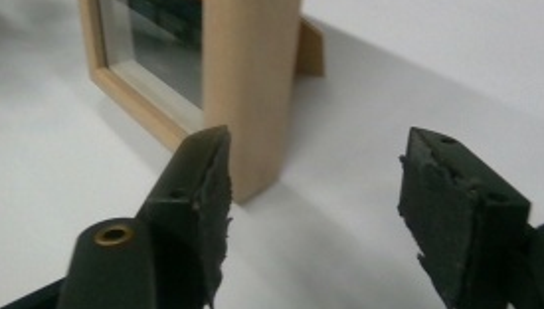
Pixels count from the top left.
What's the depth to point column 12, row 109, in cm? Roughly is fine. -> 25cm
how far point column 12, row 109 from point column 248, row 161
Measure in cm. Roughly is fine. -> 16cm
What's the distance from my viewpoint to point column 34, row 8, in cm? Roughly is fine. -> 32cm
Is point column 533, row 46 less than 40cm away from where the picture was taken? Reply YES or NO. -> YES
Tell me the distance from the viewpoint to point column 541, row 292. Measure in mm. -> 61mm
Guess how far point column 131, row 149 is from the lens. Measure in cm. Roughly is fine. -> 21cm
